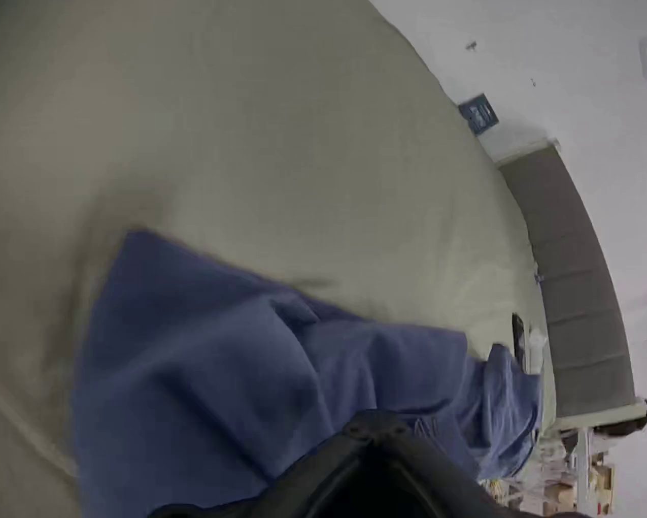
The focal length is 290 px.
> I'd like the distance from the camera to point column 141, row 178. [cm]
12.4 cm
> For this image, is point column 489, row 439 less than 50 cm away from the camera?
yes
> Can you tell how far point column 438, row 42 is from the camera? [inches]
30.9 in
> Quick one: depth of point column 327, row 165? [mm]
227 mm
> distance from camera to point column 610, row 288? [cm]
60.3 cm
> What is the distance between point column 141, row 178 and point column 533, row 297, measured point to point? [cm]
93.1 cm
